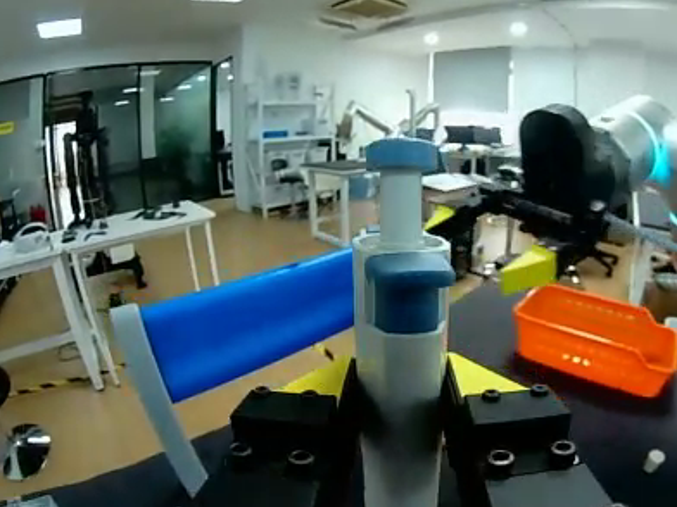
- How far does the camera sit from the surface at (187, 87)? No need to be exact.
- about 5.1 m
- Which one is closer up, the surface at (460, 87) or the surface at (491, 43)?
- the surface at (491, 43)
- Depth to the surface at (316, 311), please. No need to be exact.
- about 0.3 m
